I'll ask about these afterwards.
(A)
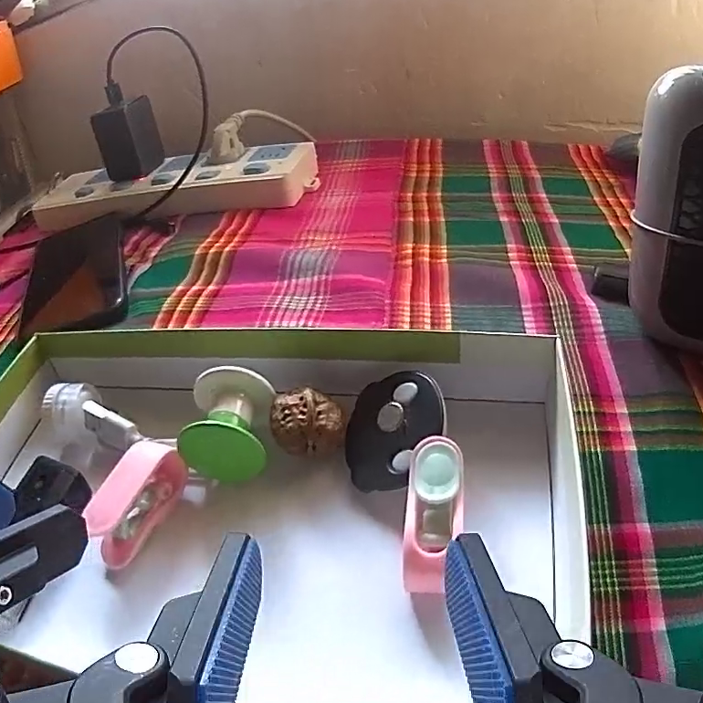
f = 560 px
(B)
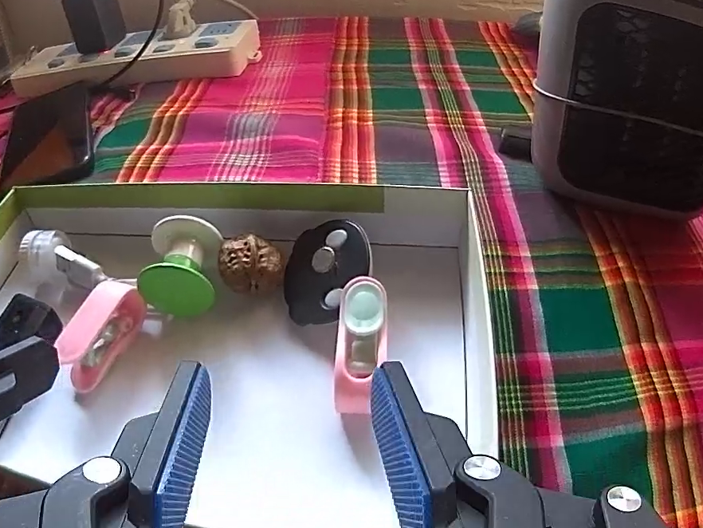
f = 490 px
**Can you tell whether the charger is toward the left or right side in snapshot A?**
left

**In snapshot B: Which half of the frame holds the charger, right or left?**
left

